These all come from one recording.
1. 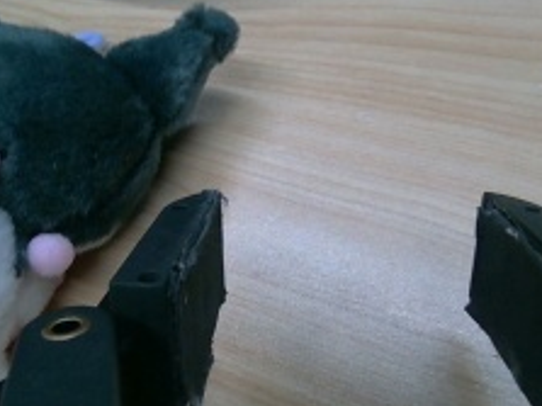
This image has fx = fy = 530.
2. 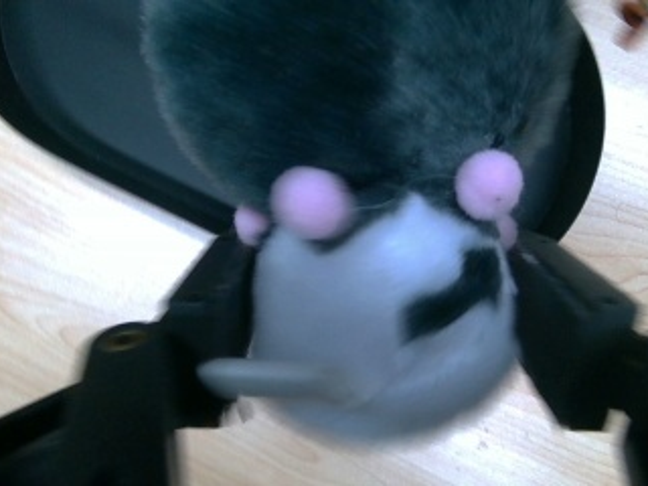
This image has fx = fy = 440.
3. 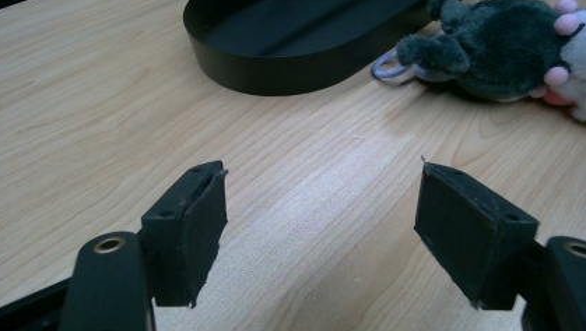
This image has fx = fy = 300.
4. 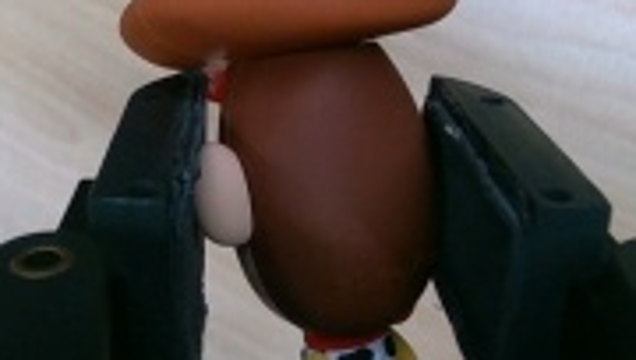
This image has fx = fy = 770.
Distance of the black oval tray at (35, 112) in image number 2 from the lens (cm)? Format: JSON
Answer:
{"answer_cm": 22.5}
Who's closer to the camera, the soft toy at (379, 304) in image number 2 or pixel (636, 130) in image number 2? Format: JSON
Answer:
{"answer": "soft toy at (379, 304) in image number 2"}
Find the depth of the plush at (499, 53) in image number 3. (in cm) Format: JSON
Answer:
{"answer_cm": 16.9}
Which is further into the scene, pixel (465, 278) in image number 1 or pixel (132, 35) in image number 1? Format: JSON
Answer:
{"answer": "pixel (132, 35) in image number 1"}
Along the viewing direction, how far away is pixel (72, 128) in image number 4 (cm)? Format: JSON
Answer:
{"answer_cm": 27.6}
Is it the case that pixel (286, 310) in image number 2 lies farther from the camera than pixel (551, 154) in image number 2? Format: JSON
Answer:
{"answer": false}
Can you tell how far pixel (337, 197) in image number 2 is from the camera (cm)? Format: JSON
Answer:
{"answer_cm": 6.8}
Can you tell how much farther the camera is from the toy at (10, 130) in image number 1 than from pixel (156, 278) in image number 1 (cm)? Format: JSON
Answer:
{"answer_cm": 4.6}
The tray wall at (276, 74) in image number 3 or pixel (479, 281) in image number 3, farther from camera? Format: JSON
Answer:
{"answer": "tray wall at (276, 74) in image number 3"}
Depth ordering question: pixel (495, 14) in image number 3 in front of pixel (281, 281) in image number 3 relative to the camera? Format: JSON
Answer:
{"answer": false}
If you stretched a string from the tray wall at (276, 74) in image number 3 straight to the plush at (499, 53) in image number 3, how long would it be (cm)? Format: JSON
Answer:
{"answer_cm": 13.0}
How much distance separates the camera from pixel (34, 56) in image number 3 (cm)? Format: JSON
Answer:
{"answer_cm": 26.0}
